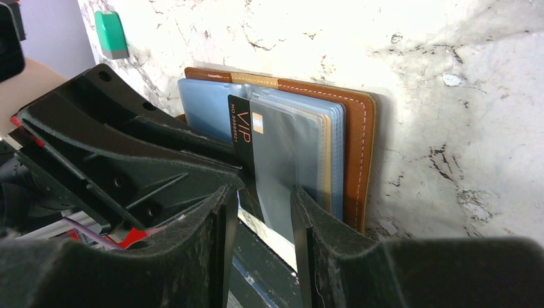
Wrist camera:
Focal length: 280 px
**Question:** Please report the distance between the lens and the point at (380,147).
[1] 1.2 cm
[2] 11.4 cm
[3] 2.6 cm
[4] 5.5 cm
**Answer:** 2

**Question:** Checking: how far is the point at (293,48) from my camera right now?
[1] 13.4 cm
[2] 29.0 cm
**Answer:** 1

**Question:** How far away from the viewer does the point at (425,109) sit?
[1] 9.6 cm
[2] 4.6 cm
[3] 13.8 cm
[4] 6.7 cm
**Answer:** 1

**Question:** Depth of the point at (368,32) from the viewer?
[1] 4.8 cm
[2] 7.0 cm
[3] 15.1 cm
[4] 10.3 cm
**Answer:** 4

